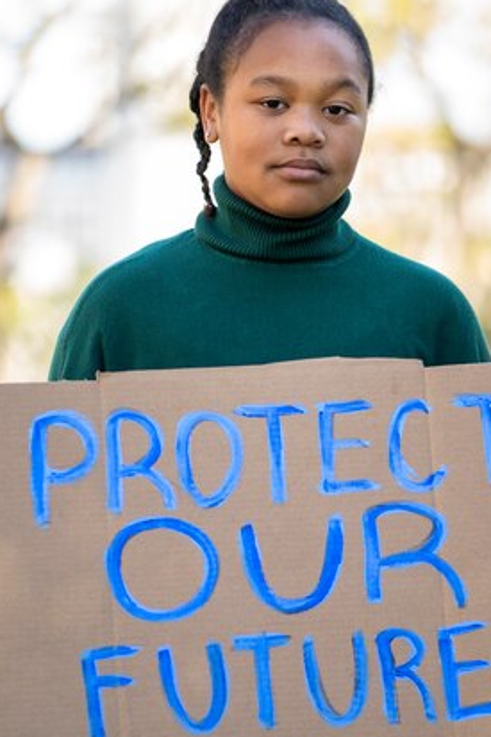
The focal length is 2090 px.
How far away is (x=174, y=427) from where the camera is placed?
258cm

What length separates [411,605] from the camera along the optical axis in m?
2.56

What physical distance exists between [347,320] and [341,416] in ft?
0.46

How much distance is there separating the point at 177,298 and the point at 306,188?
0.71 ft

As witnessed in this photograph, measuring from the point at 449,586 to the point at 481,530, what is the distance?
8 cm

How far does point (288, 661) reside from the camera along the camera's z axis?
2537 mm

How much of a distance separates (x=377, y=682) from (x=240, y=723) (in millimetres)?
176

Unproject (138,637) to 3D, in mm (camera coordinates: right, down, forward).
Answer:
(-130, 326, 2526)

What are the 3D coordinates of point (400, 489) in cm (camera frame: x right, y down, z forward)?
(19, 15, 258)

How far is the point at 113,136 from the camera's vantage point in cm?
1422

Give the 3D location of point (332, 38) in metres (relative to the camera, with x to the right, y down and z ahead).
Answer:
(0.11, -0.42, 2.67)

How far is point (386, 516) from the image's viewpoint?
2.57 meters

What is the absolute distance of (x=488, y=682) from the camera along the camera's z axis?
2554mm

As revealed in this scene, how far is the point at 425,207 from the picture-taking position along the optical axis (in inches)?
1029

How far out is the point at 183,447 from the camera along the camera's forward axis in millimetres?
2581

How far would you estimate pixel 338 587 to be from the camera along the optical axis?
256cm

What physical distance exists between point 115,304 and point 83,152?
38.0 ft

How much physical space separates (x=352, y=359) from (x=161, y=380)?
24cm
